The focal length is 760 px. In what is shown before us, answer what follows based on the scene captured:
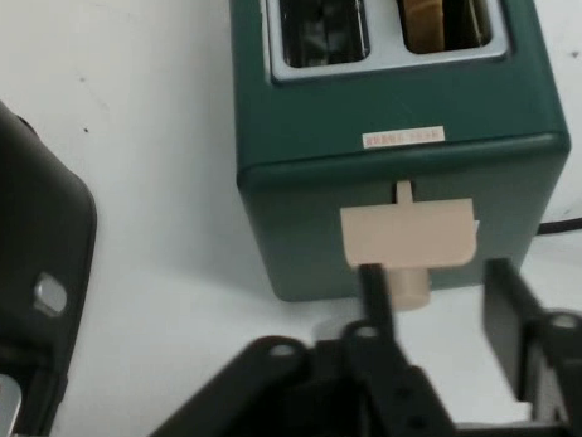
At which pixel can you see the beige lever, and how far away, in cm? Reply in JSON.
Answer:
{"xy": [408, 234], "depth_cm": 27.7}

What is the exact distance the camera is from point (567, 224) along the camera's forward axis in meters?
0.42

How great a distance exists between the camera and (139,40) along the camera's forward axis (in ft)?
1.66

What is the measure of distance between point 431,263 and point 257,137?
7.9cm

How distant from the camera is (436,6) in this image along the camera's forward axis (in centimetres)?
30.0

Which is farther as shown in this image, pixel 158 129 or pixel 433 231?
pixel 158 129

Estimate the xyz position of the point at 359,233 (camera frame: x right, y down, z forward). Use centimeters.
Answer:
(2.5, 0.6, 27.9)

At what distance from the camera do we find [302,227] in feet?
1.04

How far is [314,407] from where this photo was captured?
0.14 meters

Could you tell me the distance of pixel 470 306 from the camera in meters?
0.41

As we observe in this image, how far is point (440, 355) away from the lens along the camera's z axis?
15.87 inches

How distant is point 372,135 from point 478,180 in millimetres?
46

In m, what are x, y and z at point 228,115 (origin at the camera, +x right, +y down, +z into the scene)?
(-0.039, -0.065, 0.475)

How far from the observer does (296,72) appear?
29.3cm

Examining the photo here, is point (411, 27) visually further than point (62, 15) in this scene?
No

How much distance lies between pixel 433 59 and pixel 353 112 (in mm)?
38

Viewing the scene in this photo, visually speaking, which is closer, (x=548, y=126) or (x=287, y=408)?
(x=287, y=408)

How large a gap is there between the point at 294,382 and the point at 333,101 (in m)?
0.17
